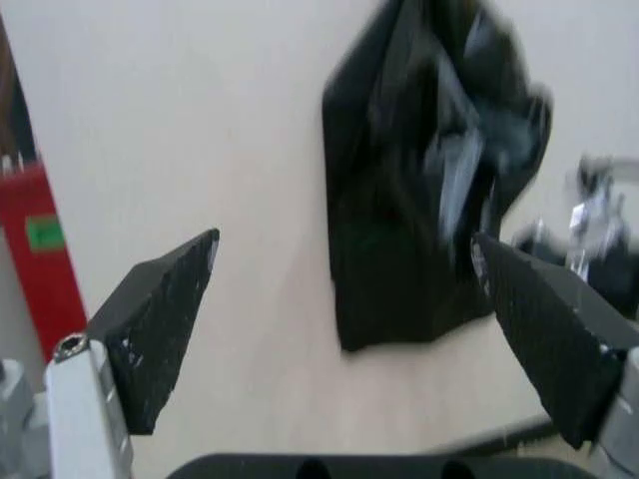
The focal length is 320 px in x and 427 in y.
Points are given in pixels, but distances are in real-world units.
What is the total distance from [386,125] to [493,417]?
59.5 centimetres

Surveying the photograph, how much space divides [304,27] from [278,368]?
0.423 metres

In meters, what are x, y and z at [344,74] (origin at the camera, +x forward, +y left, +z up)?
(0.464, -0.039, 0.181)

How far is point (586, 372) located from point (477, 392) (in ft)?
2.359

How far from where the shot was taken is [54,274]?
1.956ft

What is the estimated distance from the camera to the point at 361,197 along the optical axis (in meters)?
0.488

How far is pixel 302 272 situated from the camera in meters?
0.545

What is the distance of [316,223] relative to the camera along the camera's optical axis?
0.526 metres

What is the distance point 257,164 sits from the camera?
1.578 feet

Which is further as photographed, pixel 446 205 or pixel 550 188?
pixel 550 188

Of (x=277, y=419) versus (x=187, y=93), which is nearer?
(x=187, y=93)

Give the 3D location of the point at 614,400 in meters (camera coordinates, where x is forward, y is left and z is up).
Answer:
(0.073, -0.068, -0.027)

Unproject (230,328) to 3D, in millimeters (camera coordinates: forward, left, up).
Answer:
(546, 148, -111)

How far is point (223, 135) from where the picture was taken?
46.1 centimetres

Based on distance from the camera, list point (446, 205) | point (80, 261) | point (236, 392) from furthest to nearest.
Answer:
point (236, 392) > point (80, 261) > point (446, 205)

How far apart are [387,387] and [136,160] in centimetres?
53.9

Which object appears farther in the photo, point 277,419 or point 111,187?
point 277,419

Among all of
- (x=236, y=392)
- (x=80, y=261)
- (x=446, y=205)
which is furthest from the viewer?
(x=236, y=392)

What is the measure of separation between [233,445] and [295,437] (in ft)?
0.388

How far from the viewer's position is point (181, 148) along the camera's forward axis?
0.454 m

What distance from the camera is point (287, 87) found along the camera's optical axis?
46.0cm

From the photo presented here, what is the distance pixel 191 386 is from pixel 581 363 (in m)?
0.584

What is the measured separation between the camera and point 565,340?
3.26 inches
